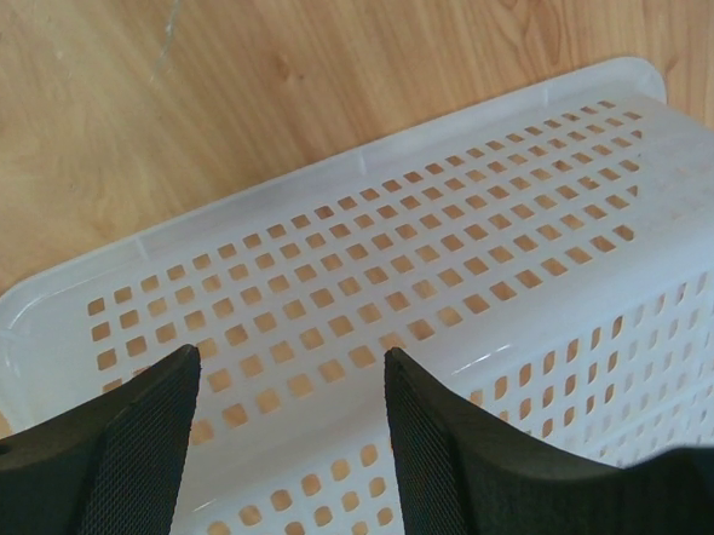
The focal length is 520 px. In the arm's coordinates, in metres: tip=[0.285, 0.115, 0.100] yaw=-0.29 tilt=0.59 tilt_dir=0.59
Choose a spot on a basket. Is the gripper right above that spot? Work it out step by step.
Basket: pixel (556, 241)
Where the gripper would land: (256, 307)
Offset right in the picture ≈ 0.102 m
Offset up in the picture ≈ 0.019 m
Picture right, in the arm's axes = (cos(yaw), sin(yaw)) = (cos(-0.29), sin(-0.29)) = (0.958, -0.286)
Picture up, in the arm's axes = (-sin(yaw), cos(yaw)) = (0.286, 0.958)
Move = offset right · picture right + offset up · picture up = 0.102 · (0.958, -0.286) + 0.019 · (0.286, 0.958) = (0.103, -0.011) m
Target = tip + move = (0.285, 0.115) + (0.103, -0.011) = (0.388, 0.104) m
Distance to move = √(0.103² + (-0.011)²) = 0.104 m
Lined up (within 0.02 m)? 0.104 ≥ 0.02, so no
